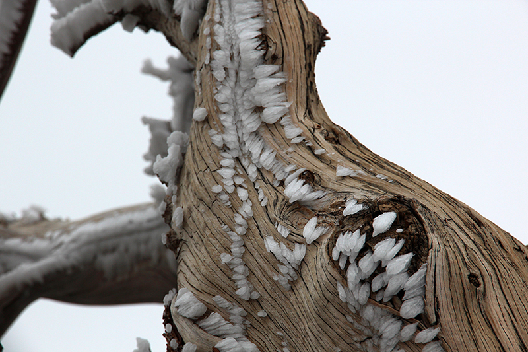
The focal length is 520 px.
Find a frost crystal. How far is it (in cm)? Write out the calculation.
Pixel: (189, 304)
Edges: (177, 294), (200, 316)
Size in pixels = √((200 - 177)² + (316 - 294)²) = 32 px
Physical size ≈ 2.2 cm
Depth = focal length · physical size / size in pixels = 520 · 2.2 / 32 = 35.8 cm
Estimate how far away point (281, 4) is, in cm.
40.5
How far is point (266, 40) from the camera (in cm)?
38.7
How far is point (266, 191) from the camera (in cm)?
36.1
